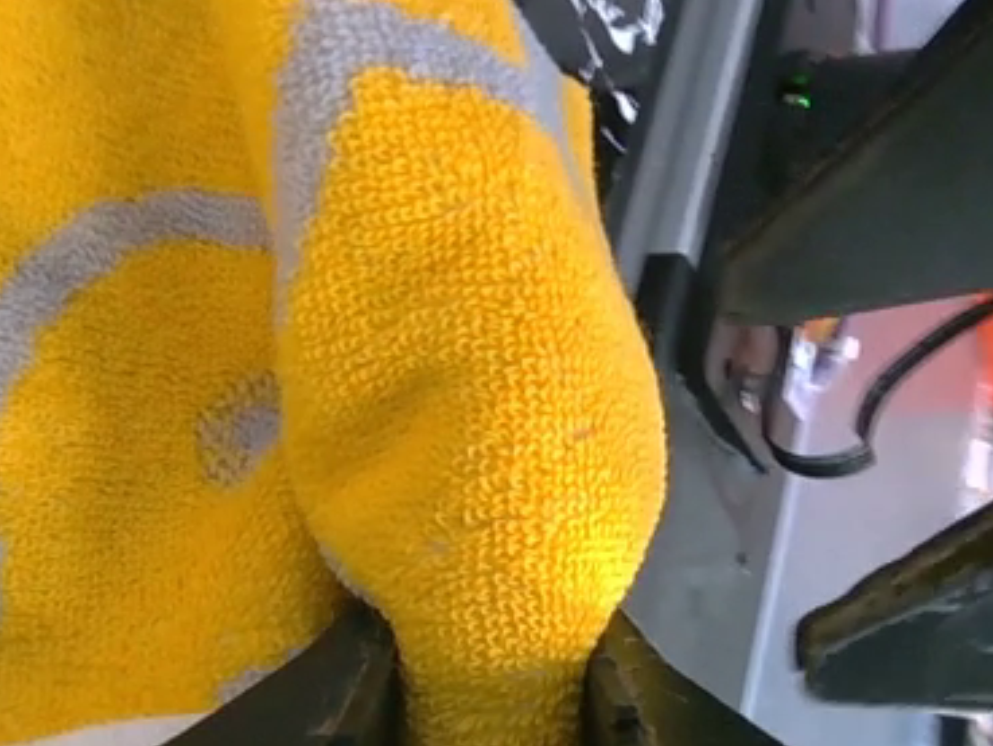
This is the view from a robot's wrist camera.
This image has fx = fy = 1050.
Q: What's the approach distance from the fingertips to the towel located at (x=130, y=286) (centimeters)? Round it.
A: 2
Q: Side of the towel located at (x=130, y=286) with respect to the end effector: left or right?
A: left
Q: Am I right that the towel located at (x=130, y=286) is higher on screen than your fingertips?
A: yes
